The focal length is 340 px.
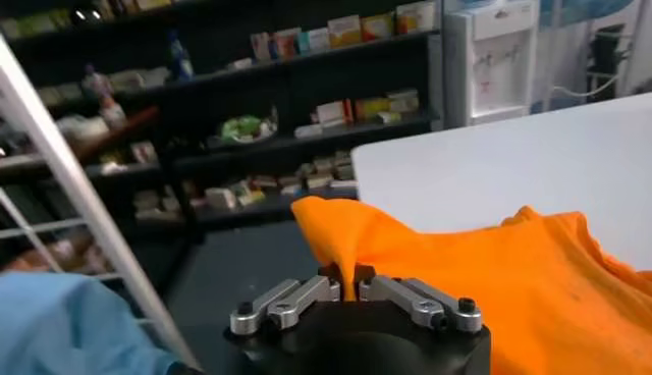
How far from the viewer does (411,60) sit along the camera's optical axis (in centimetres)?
168.5

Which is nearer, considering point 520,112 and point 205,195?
point 520,112

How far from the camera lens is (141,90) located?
5.075 ft

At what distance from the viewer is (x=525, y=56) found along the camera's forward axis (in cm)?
139.4

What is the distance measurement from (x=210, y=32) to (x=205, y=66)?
0.173 m

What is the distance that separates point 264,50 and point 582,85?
1670 mm

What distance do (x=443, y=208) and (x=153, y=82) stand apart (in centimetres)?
167.3

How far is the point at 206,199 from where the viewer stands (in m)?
1.960

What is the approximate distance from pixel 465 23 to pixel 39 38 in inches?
72.11

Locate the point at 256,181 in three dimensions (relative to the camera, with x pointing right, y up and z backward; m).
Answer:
(-0.408, 0.064, -1.961)

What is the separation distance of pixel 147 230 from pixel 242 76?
39.27 inches

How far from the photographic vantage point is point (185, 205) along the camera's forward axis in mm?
1683

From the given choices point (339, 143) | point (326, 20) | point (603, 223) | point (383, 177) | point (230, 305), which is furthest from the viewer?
point (339, 143)

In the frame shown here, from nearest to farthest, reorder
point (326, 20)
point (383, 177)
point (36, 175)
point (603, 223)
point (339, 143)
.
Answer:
point (603, 223) → point (383, 177) → point (36, 175) → point (326, 20) → point (339, 143)

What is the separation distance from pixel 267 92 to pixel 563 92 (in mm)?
1577

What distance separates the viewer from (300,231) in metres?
1.742

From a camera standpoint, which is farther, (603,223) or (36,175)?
(36,175)

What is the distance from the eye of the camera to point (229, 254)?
1.686 m

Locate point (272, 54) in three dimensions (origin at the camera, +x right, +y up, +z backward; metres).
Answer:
(-0.266, 0.682, -1.654)

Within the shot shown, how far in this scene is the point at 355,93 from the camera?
177.2cm

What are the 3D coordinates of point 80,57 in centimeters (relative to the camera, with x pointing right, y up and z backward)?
(-125.7, 69.2, -170.5)

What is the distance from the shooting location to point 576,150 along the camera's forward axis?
0.457m

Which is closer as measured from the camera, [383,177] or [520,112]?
[383,177]
